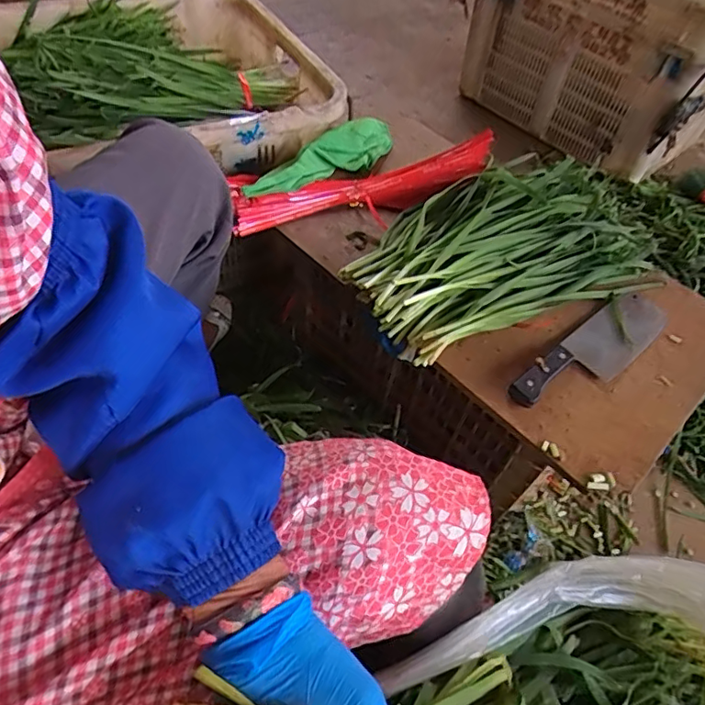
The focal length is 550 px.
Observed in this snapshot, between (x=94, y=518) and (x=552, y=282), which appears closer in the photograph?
(x=94, y=518)

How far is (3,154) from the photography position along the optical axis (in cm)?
20.1

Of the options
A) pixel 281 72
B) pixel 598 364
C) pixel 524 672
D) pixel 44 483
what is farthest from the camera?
pixel 281 72

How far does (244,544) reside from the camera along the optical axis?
29.9cm

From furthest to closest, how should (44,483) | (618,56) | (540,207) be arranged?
1. (618,56)
2. (540,207)
3. (44,483)

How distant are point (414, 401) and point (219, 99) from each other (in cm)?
55.4

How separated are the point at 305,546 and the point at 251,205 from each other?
0.499 metres

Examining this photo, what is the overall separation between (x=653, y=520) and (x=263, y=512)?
2.536ft

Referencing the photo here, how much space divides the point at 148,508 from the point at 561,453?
16.16 inches

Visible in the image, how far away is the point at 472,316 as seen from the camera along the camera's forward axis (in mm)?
602

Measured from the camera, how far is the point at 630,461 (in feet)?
1.781

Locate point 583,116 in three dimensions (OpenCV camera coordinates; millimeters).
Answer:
(540, -553, 1276)

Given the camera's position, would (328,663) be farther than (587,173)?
No

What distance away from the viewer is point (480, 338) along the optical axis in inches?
24.58

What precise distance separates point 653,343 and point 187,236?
1.796 feet

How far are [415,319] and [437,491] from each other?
28.1 centimetres

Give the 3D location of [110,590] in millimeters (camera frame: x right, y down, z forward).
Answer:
(-142, 140, 321)

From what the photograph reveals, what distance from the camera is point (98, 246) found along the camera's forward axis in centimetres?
29.0

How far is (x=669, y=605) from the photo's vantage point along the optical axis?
450 mm

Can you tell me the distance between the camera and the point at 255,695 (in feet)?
0.914

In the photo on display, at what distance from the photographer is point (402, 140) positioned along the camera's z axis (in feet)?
3.280

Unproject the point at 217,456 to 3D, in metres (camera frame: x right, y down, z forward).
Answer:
(-0.073, 0.056, 0.294)

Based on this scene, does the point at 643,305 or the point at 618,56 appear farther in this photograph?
the point at 618,56
